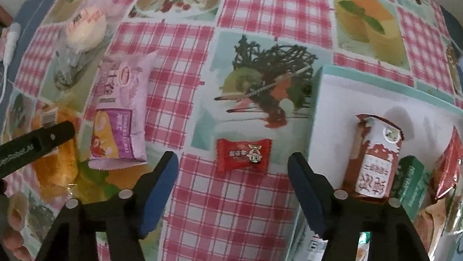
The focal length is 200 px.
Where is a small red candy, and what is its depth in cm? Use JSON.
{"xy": [244, 155], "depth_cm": 14.3}
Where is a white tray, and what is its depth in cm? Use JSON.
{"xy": [334, 113], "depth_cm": 15.9}
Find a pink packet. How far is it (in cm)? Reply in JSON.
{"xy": [121, 113], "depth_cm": 13.5}
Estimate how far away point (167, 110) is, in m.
0.170
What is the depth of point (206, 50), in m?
0.186
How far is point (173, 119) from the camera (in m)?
0.168
